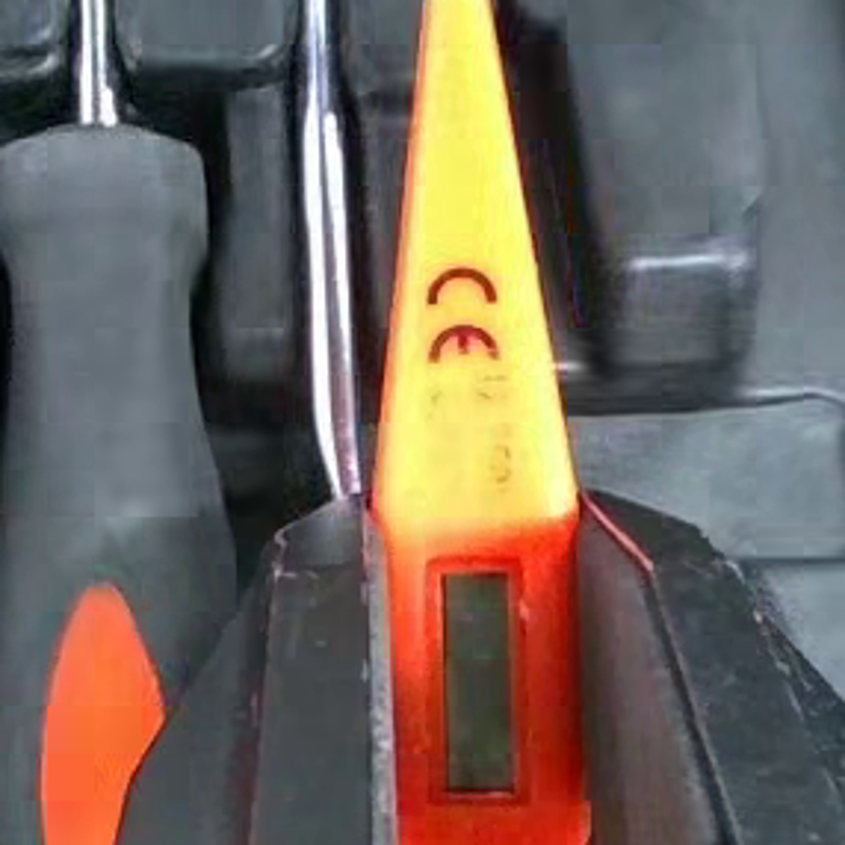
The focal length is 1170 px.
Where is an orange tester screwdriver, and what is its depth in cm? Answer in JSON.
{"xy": [471, 503], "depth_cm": 9.0}
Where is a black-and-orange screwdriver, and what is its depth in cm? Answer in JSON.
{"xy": [96, 651], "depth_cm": 9.5}
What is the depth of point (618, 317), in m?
0.115
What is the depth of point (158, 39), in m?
0.114
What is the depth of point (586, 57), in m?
0.117
